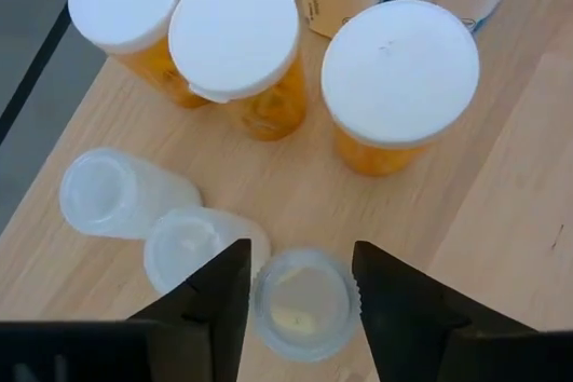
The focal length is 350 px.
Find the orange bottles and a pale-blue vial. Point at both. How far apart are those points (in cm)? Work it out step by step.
Orange bottles: at (248, 65), depth ≈ 11.5 cm
Pale-blue vial: at (301, 304), depth ≈ 9.7 cm
Difference across the image ≈ 7.5 cm
Depth difference = 11.5 − 9.7 = 1.8 cm
Distance = √(difference across the image² + depth difference²) = √(7.5² + 1.8²) = 7.7 cm
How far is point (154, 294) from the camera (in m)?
0.18
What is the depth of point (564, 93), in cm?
28.9
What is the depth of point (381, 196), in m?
0.16
